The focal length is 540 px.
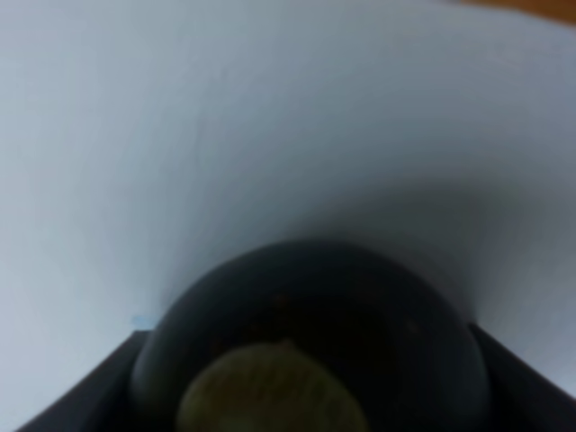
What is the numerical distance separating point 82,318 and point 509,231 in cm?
10.3

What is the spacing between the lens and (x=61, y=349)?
0.141 metres

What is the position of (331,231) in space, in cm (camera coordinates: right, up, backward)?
(1.0, -0.3, -12.1)

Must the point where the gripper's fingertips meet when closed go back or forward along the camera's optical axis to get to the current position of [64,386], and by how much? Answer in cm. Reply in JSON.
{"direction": "back", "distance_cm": 2.7}

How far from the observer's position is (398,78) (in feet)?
0.350

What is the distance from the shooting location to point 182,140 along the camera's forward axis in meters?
0.116

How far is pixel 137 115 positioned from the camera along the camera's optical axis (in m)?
0.114

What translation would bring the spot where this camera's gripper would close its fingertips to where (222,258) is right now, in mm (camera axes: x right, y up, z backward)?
(-19, 22, -6)

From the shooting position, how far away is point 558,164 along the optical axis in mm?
111

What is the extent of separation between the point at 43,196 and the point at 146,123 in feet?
0.101

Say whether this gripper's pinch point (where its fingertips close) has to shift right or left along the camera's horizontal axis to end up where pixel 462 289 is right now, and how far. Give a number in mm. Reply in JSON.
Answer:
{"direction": "right", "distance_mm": 35}

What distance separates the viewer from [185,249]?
126mm

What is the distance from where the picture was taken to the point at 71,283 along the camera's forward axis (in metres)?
0.133

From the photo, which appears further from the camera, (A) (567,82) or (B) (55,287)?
(B) (55,287)

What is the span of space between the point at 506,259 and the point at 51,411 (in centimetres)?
9.5

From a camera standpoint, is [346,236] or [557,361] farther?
[346,236]

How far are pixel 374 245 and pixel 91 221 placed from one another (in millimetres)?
65

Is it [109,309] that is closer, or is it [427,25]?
[427,25]

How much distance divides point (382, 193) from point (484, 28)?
3.7cm

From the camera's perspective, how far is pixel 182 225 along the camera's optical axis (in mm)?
124

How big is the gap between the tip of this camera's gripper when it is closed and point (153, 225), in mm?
46

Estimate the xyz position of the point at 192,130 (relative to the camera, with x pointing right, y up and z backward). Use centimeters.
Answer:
(-2.0, 1.9, -11.4)

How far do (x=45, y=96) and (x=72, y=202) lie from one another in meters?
0.024

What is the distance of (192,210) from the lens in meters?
0.122

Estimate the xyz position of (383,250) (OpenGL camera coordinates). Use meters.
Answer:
(0.022, -0.007, -0.122)
